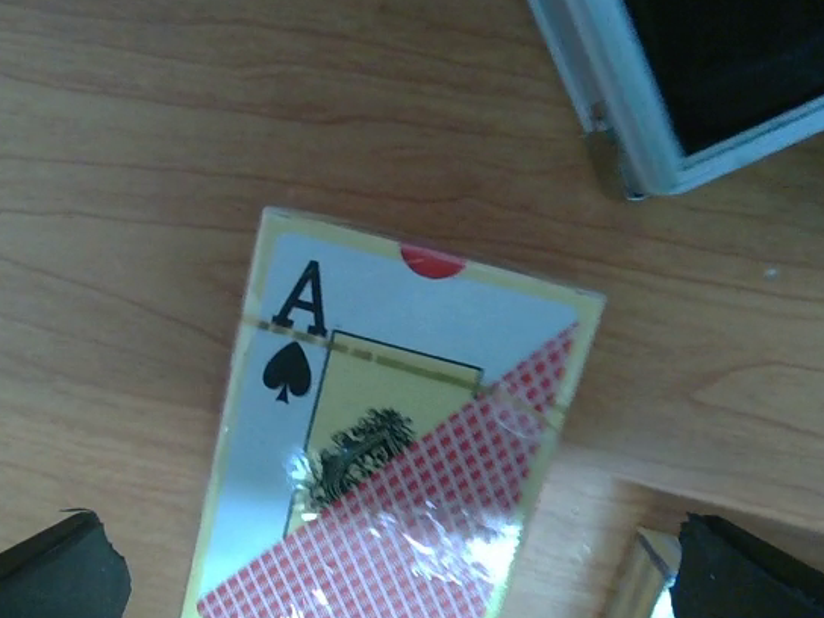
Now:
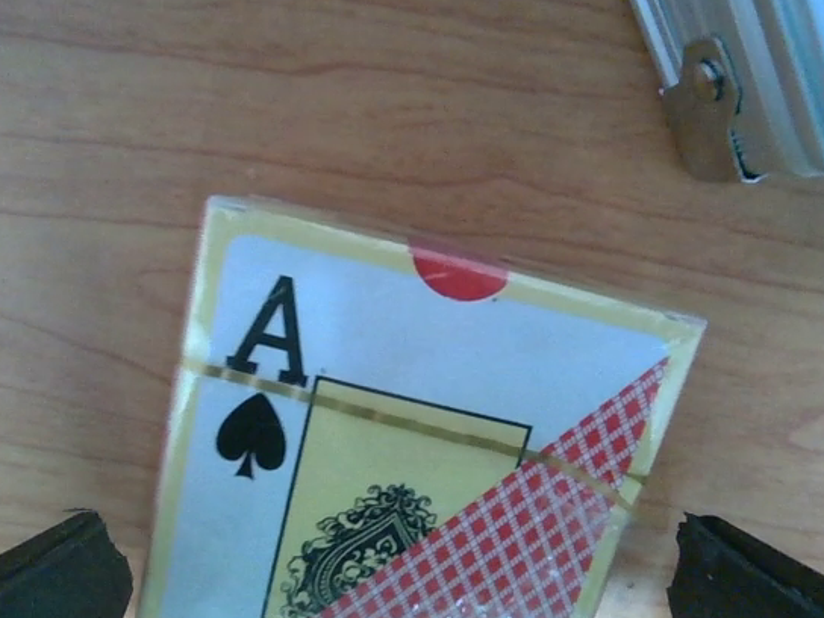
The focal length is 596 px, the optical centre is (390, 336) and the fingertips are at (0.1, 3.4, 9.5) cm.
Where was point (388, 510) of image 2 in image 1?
[382, 427]
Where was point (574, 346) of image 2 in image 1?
[511, 312]
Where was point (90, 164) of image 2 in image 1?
[178, 186]
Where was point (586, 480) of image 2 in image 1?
[523, 410]
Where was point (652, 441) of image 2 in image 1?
[570, 382]
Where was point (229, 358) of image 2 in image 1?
[274, 316]
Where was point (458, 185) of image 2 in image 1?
[439, 202]
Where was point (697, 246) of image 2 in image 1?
[618, 248]
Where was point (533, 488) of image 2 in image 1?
[485, 414]
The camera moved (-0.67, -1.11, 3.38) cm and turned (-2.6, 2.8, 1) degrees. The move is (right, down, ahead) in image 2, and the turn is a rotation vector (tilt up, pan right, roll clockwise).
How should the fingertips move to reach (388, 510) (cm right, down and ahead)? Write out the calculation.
Match in image 1: (382, 427)
Lens distortion: small
Without the rotation = (382, 427) rotated by (2.6, -2.8, -1) degrees = (354, 400)
Shift in y = 400 - 510 = -110 px
Pixels from centre = 400 - 336 = 64 px
Depth = (focal length · move down - pixels from centre · move ahead) / shift = (596 · (-1.11) - 64 · 3.38) / (-110) = (-661.56 - 216.32) / (-110) = -877.88 / (-110) = 8.0 cm
Right of the camera = (x - centre x) · depth / focal length = (388 - 390) · 8.0 / 596 = 0.0 cm
Down from the camera = (y - centre y) · depth / focal length = (510 - 336) · 8.0 / 596 = 2.3 cm
From the fingertips = (right, down, depth) - fingertips = (0.0, 2.3, 8.0) - (0.1, 3.4, 9.5) = (-0.1, -1.1, -1.5) cm
Between the fingers? maybe
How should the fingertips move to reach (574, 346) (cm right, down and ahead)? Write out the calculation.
Match in image 1: (511, 312)
Lens distortion: small
Without the rotation = (511, 312) rotated by (2.6, -2.8, -1) degrees = (481, 283)
Shift in x = 481 - 574 = -93 px
Pixels from centre = 481 - 390 = 91 px
Depth = (focal length · move right - pixels from centre · move ahead) / shift = (596 · (-0.67) - 91 · 3.38) / (-93) = (-399.32 - 307.58) / (-93) = -706.9 / (-93) = 7.6 cm
Right of the camera = (x - centre x) · depth / focal length = (574 - 390) · 7.6 / 596 = 2.3 cm
Down from the camera = (y - centre y) · depth / focal length = (346 - 336) · 7.6 / 596 = 0.1 cm
From the fingertips = (right, down, depth) - fingertips = (2.3, 0.1, 7.6) - (0.1, 3.4, 9.5) = (2.2, -3.3, -1.9) cm
Between the fingers? no
